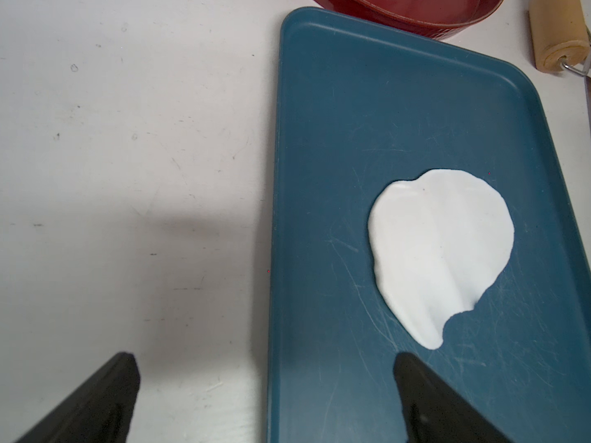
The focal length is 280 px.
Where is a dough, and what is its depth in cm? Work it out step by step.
Pixel: (441, 228)
Edge pixels: (377, 198), (485, 290)
Size in the image = √((485 - 377)² + (290 - 198)²) = 142 px
Real size ≈ 10.0 cm
Depth = focal length · real size / size in the image = 280 · 10.0 / 142 = 19.7 cm
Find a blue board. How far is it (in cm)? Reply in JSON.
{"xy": [394, 104], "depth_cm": 23.5}
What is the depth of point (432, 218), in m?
0.207
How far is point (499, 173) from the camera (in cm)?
24.2
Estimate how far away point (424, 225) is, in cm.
20.4
